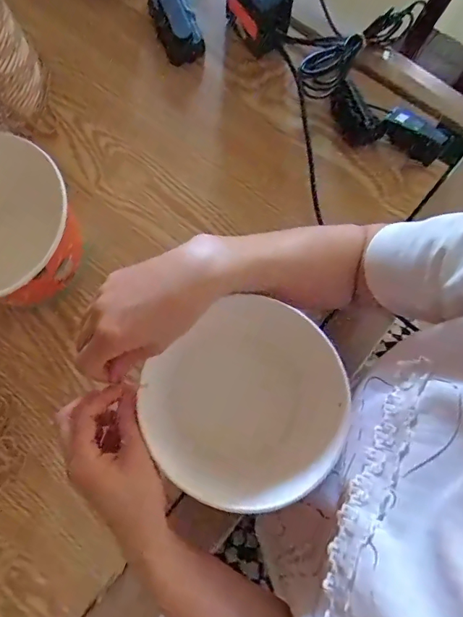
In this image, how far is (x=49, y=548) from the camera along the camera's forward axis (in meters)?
0.44

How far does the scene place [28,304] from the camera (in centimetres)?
48.4

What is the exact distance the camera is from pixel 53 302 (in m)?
0.49

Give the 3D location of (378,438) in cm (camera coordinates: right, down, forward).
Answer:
(11.1, 9.9, 35.8)

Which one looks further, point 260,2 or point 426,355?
point 260,2

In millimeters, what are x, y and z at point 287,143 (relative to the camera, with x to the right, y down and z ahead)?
(68, -210, 543)

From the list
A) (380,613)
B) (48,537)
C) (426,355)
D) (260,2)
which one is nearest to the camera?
(380,613)

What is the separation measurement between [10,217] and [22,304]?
104 mm

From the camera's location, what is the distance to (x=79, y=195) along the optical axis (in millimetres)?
511

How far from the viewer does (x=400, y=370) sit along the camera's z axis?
370 mm

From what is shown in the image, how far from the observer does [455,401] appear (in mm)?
312

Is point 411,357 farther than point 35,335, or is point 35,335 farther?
point 35,335

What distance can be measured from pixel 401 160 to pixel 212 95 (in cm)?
24.8

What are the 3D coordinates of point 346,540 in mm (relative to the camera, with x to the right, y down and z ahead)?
(78, 161, 328)

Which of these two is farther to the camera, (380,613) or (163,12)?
(163,12)

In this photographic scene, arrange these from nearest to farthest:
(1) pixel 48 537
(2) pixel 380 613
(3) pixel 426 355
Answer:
(2) pixel 380 613, (3) pixel 426 355, (1) pixel 48 537

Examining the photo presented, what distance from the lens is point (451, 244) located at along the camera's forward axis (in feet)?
1.10

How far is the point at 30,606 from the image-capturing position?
43.2cm

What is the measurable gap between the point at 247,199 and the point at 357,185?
0.432 ft

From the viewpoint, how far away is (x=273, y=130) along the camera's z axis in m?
0.54

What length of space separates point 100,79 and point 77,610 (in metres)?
0.62

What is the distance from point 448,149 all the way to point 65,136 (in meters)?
0.47

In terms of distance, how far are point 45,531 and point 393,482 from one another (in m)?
0.34
